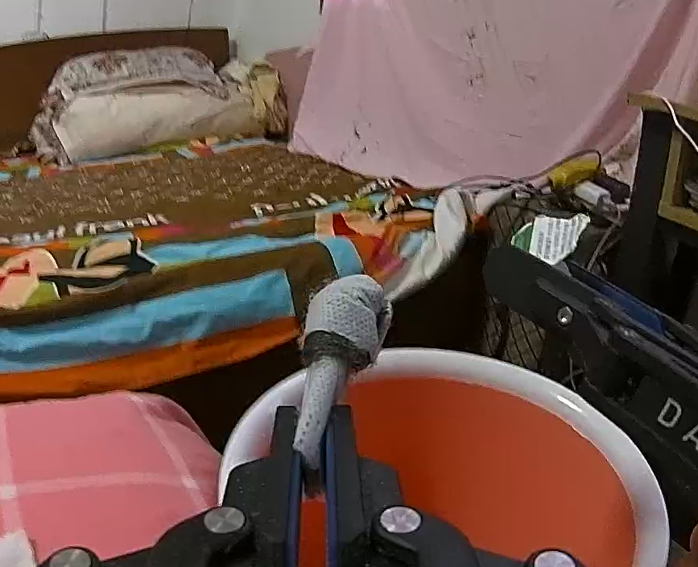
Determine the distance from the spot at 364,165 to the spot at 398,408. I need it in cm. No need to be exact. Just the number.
119
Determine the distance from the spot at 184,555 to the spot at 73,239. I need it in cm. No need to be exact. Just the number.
93
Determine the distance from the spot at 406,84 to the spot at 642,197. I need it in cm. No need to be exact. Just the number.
96
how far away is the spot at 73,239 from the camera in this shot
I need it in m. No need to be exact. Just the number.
0.84
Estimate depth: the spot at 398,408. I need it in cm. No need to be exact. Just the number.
38
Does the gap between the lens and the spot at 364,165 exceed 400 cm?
no
